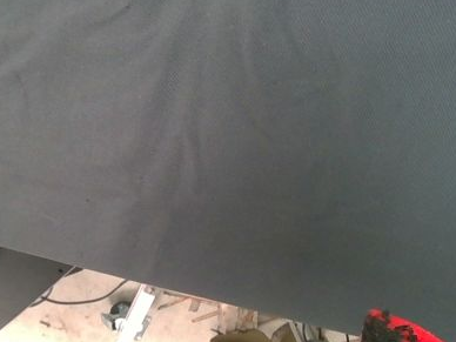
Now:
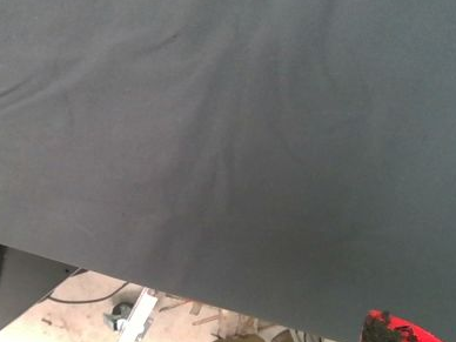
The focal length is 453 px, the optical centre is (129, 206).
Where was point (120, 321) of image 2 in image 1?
[118, 320]
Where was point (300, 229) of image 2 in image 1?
[274, 209]
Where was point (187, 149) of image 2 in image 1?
[149, 128]
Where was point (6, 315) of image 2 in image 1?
[2, 317]
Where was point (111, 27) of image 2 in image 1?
[60, 0]
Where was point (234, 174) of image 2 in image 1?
[201, 153]
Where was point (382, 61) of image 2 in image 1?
[349, 25]
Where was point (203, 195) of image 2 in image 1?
[170, 177]
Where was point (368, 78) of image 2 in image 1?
[335, 44]
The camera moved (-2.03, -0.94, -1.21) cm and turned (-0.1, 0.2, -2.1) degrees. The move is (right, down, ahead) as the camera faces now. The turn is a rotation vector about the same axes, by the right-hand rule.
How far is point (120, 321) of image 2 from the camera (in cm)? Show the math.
Same point in image 1: (118, 320)
Lens distortion: small
With the camera's turn undone = (118, 320) rotated by (0.1, -0.2, 2.1) degrees = (112, 319)
Parallax in x = 112 - 120 = -8 px, too small to triangulate
Depth by eye ≈ 129.6 cm
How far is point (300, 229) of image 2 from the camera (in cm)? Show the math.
Same point in image 1: (274, 209)
Lens distortion: small
With the camera's turn undone = (274, 209) rotated by (0.1, -0.2, 2.1) degrees = (272, 213)
Parallax in x = 272 - 300 = -28 px
Pixels from centre = 272 - 129 = 143 px
Depth = (focal length · move right - pixels from centre · move ahead) / parallax = (453 · (-2.03) - 143 · (-1.21)) / (-28) = (-919.59 - (-173.03)) / (-28) = -746.56 / (-28) = 26.7 cm
